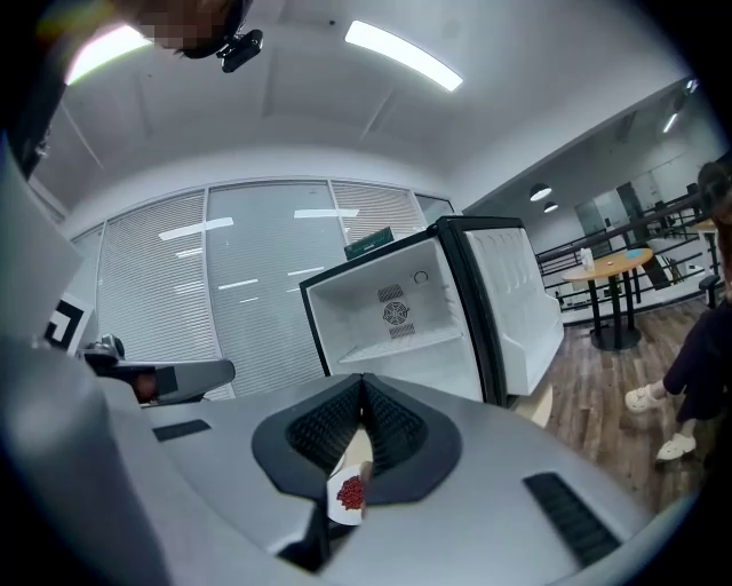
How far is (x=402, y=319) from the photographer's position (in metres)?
0.594

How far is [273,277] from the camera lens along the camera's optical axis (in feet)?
3.833

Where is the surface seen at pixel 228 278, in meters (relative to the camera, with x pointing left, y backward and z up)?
(0.959, -1.024, 0.086)

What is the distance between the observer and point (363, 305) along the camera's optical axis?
0.653 metres

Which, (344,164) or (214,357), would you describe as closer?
(214,357)

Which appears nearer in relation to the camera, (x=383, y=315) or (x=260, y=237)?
(x=383, y=315)

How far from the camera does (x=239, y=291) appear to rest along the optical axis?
3.429 ft

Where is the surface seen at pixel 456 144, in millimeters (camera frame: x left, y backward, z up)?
(-1470, -2077, 2343)

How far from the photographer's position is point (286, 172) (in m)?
1.379

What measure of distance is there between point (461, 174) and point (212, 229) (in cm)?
329.3

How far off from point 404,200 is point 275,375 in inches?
88.26

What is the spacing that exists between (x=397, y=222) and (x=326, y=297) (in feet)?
5.122

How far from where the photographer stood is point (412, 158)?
2.310 metres

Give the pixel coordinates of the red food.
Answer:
(350, 492)

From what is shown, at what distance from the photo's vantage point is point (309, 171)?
148.9cm

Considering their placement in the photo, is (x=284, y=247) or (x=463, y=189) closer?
(x=284, y=247)

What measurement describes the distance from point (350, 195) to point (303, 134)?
1.045m

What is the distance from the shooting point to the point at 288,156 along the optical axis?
1.429 metres
